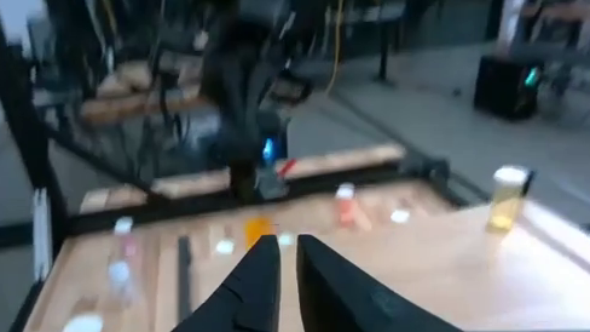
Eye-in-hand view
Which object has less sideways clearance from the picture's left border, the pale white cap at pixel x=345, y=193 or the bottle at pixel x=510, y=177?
the pale white cap
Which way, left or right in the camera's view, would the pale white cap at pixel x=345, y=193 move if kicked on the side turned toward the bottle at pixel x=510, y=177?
left
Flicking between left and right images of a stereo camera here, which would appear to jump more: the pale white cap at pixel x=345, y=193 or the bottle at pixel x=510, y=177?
the bottle
